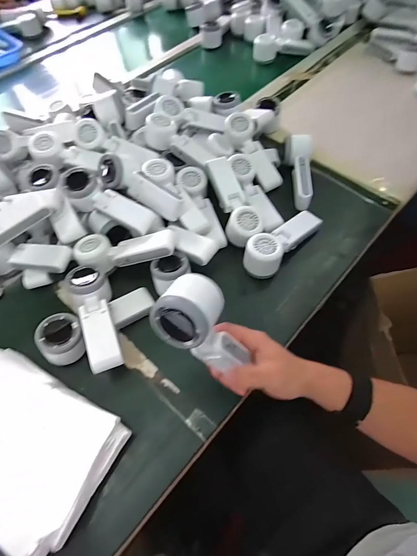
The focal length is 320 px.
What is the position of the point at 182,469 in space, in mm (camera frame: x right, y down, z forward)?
(-32, 237, 398)

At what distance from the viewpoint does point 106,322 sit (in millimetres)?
444

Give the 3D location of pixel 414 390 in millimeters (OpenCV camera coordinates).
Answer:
(247, 136, 385)

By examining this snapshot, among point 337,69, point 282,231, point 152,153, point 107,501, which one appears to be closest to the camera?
point 107,501

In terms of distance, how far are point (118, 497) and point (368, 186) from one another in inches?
27.67

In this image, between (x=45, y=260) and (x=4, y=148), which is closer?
(x=45, y=260)

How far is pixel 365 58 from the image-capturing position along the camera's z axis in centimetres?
85.4

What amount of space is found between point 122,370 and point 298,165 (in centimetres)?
47.9

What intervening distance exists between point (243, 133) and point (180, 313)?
46.6 cm

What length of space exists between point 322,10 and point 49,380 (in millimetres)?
1083

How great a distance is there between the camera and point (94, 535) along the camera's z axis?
14.27 inches

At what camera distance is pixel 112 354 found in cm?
42.1

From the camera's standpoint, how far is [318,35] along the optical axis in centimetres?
87.0

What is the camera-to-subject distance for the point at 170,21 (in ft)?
3.758

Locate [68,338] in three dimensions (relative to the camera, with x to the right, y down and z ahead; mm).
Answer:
(-190, 82, 434)

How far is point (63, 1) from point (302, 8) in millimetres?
838

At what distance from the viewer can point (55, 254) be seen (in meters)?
0.500

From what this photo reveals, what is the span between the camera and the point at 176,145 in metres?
0.595

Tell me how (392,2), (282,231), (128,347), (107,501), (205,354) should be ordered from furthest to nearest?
(392,2) → (282,231) → (128,347) → (107,501) → (205,354)

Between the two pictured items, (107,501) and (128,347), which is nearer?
(107,501)

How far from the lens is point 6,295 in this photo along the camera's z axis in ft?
1.711

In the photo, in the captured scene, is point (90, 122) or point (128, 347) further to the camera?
point (90, 122)

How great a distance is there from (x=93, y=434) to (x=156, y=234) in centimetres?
28.8
